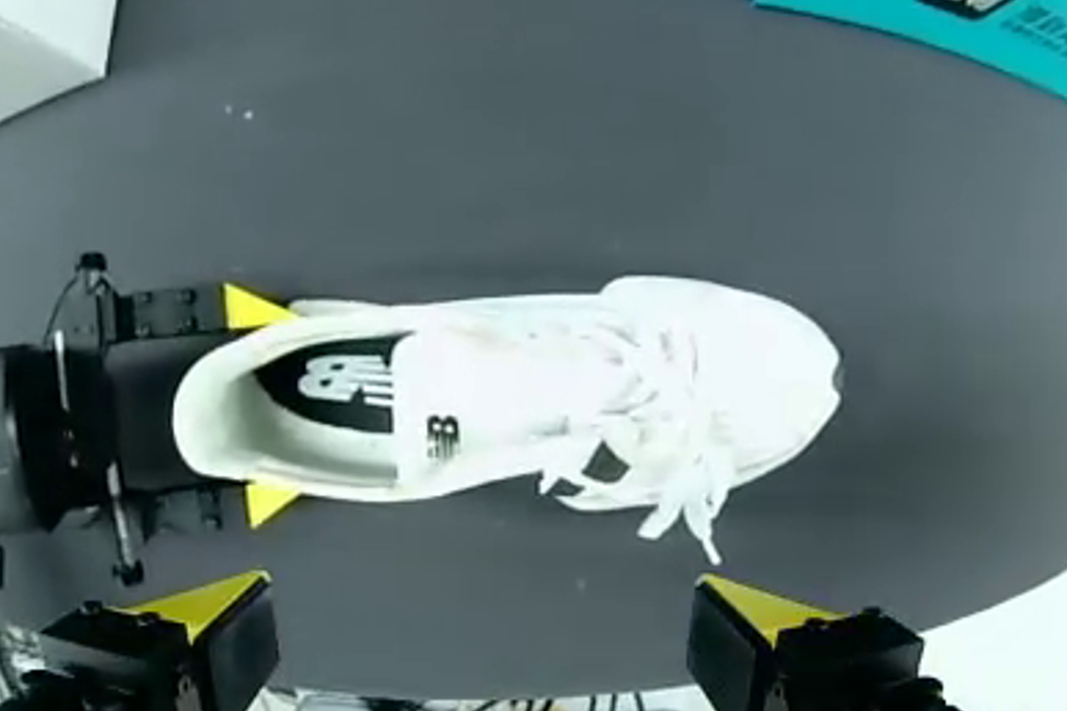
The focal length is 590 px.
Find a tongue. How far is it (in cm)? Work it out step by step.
Position in the image: (478, 389)
Edge pixels: (394, 411), (603, 358)
Apparent span = √((603 − 394)² + (411 − 358)²) = 216 px
Physical span ≈ 7.6 cm
Distance = focal length × physical span / apparent span = 590 × 7.6 / 216 = 20.8 cm
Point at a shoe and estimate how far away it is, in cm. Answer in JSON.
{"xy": [652, 392], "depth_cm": 21.2}
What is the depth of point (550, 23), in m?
0.275
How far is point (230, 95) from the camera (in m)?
0.287
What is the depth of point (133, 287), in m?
0.301
